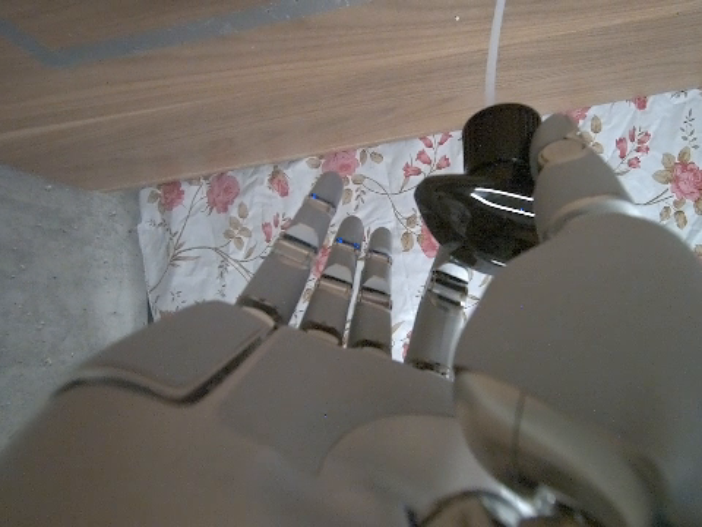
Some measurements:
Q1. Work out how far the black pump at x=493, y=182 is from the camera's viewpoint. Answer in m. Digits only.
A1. 0.105

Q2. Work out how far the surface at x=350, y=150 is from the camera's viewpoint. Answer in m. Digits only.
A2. 0.540

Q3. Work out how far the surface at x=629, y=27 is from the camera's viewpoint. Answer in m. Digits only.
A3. 0.314

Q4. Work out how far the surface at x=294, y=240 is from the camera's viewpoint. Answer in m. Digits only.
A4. 0.131

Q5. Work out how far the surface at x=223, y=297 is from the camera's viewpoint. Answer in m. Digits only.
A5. 0.578

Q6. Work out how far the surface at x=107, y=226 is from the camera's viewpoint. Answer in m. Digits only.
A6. 0.636

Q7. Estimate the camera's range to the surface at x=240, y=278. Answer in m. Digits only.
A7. 0.577

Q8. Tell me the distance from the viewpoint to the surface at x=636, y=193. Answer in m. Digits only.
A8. 0.448

